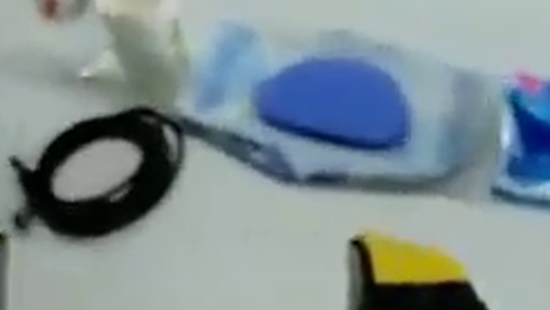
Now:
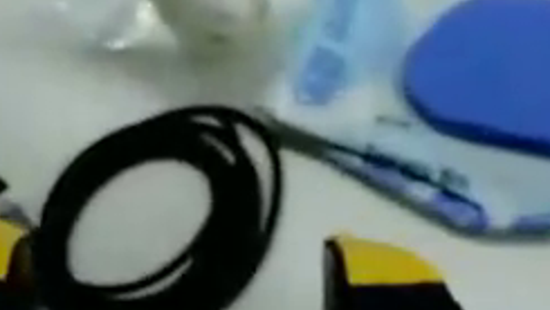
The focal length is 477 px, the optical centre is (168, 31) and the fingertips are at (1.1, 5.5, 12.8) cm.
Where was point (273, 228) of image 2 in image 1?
[176, 172]
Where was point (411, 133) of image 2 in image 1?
[257, 127]
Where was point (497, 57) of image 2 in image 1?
[316, 90]
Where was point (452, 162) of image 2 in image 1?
[278, 142]
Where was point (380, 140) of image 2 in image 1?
[239, 129]
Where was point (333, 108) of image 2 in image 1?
[215, 112]
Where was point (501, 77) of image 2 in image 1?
[314, 101]
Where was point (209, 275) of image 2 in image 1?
[138, 195]
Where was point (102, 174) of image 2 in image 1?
[73, 142]
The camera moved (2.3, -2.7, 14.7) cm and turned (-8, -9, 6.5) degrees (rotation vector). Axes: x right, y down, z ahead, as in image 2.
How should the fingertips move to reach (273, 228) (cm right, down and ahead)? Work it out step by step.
Match in image 1: (176, 172)
Lens distortion: too large to triangulate
Estimated depth: about 16.2 cm
Right of the camera: about 3.9 cm
Down from the camera: about 7.3 cm
From the fingertips = (right, down, depth) - fingertips = (3.9, 7.3, 16.2) - (1.1, 5.5, 12.8) = (2.8, 1.8, 3.4) cm
Between the fingers? no
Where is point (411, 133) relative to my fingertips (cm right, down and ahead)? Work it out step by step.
Match in image 1: (257, 127)
Lens distortion: too large to triangulate
Estimated depth: about 15.8 cm
Right of the camera: about 9.0 cm
Down from the camera: about 3.8 cm
From the fingertips = (right, down, depth) - fingertips = (9.0, 3.8, 15.8) - (1.1, 5.5, 12.8) = (7.9, -1.7, 3.0) cm
Between the fingers? no
